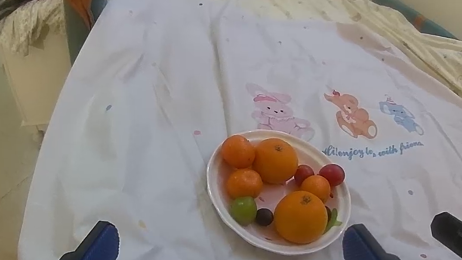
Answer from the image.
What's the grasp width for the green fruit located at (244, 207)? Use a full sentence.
In reality, the green fruit located at (244, 207) is 3.0 centimeters wide.

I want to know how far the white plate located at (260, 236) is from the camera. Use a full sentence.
The picture puts the white plate located at (260, 236) at a depth of 28.9 centimeters.

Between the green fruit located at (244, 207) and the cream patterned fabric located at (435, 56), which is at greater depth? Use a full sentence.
Looking at the green fruit located at (244, 207) and the cream patterned fabric located at (435, 56), the one further back is the cream patterned fabric.

